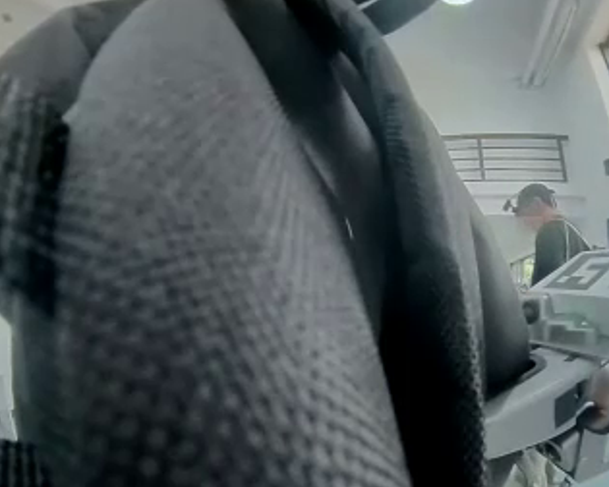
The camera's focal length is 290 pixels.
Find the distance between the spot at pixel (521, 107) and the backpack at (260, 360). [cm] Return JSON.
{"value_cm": 518}
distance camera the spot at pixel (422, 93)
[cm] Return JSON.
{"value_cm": 421}
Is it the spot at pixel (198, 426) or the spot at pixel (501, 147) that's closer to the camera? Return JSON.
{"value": "spot at pixel (198, 426)"}
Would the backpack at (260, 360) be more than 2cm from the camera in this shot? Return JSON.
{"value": true}
